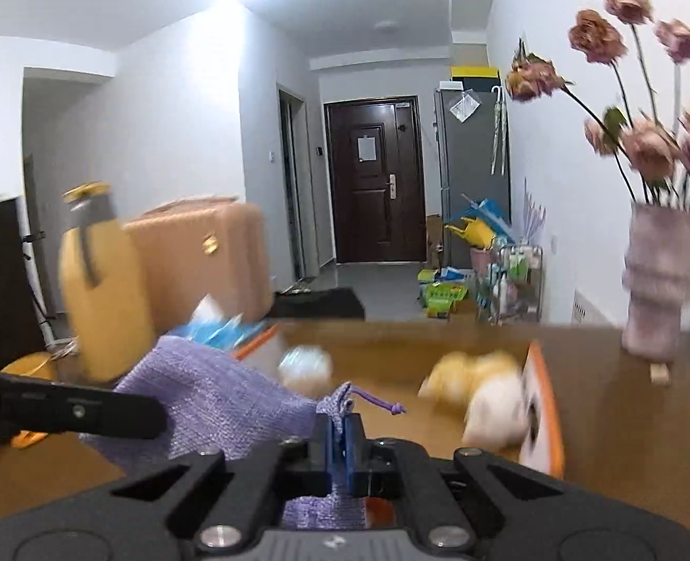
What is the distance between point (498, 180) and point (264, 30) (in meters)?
2.481

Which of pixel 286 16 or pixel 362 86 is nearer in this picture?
pixel 286 16

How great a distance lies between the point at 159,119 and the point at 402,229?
10.217ft

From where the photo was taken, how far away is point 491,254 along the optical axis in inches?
88.80

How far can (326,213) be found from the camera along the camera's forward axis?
15.703 feet

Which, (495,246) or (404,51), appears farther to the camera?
(404,51)

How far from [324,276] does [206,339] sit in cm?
395.7

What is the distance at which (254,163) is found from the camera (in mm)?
3001

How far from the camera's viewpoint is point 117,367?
20.75 inches

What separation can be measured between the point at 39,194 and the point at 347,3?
376.2 cm

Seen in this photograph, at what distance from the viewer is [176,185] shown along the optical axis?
2917 mm

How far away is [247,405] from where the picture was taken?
0.155m

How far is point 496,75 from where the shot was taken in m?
2.690

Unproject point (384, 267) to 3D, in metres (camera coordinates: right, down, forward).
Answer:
(0.473, -0.155, 4.708)

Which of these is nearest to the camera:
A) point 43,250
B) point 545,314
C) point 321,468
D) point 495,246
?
point 321,468

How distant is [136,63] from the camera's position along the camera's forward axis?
2750mm

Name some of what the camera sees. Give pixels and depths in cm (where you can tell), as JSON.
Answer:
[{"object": "purple drawstring", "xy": [378, 402]}, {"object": "yellow plush toy", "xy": [472, 372], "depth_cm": 38.6}]

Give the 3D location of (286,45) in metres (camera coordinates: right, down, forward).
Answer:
(-0.600, -2.525, 3.546)
